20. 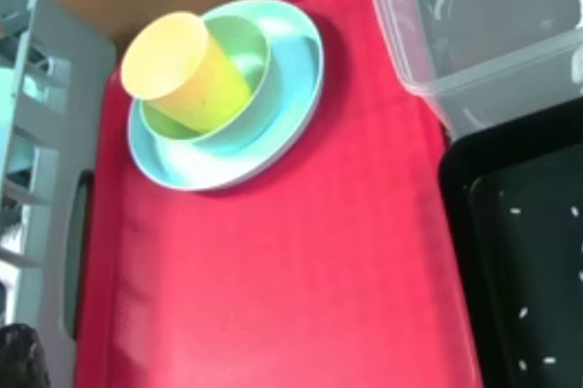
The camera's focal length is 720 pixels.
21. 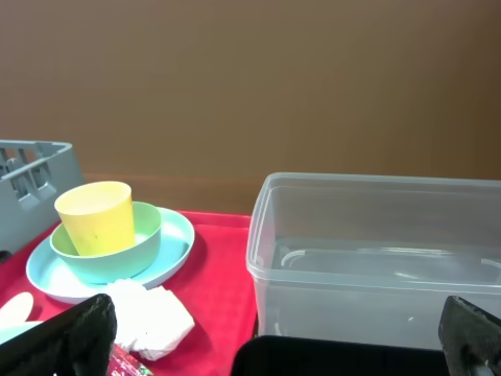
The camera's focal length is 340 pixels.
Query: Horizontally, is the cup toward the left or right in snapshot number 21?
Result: Left.
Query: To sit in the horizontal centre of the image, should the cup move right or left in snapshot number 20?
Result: Right.
